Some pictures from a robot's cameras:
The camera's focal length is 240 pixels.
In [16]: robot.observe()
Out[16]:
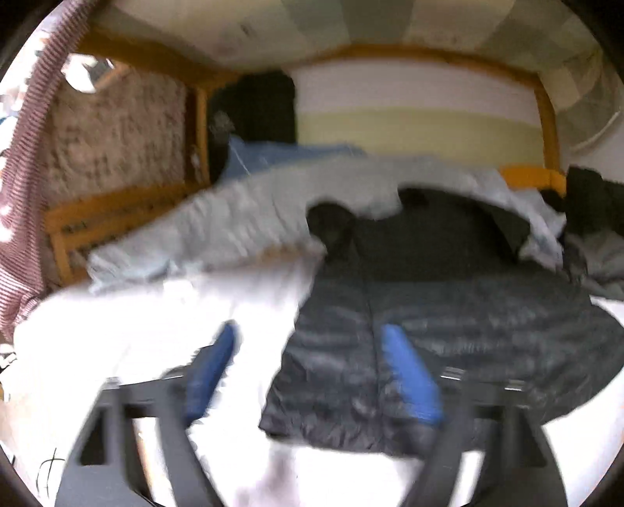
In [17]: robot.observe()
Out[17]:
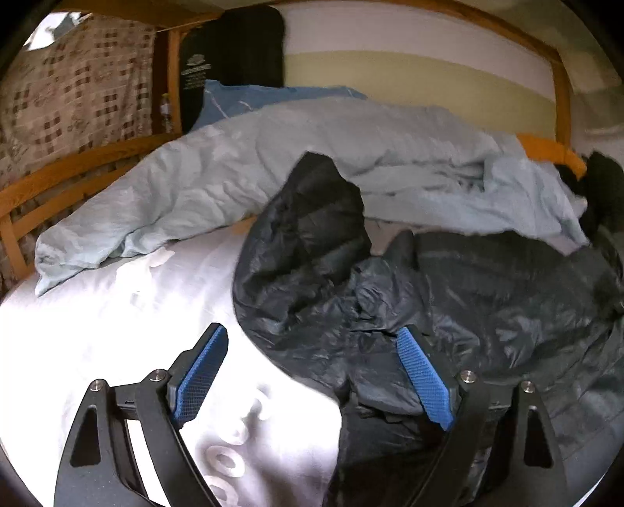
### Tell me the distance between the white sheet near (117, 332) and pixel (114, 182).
Just about 41.7 cm.

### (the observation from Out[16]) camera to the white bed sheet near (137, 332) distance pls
The camera is 28.5 cm from the white bed sheet near (137, 332).

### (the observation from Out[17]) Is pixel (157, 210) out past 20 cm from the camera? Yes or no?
Yes

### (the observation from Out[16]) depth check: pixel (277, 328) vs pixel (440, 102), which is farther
pixel (440, 102)

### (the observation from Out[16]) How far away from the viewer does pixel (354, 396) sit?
Depth: 18.6 cm.

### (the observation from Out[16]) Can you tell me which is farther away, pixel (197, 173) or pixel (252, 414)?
Probably pixel (197, 173).

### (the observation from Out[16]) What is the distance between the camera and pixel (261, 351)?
About 26.6 cm from the camera.

